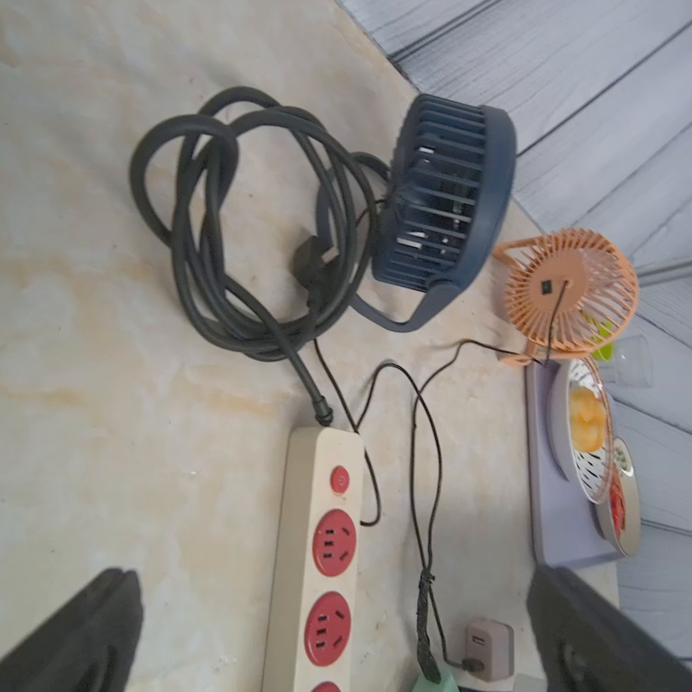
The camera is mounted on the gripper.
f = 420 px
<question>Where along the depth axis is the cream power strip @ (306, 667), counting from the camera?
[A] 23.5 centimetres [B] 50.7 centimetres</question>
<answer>[A]</answer>
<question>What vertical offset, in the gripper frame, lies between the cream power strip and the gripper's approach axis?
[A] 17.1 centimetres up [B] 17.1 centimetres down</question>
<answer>[B]</answer>
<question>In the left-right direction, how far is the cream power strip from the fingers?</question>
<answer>0.9 centimetres left.</answer>
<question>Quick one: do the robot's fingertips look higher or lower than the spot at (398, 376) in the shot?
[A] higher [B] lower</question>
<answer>[B]</answer>
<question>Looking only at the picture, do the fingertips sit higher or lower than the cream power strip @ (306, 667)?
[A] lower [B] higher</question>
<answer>[B]</answer>
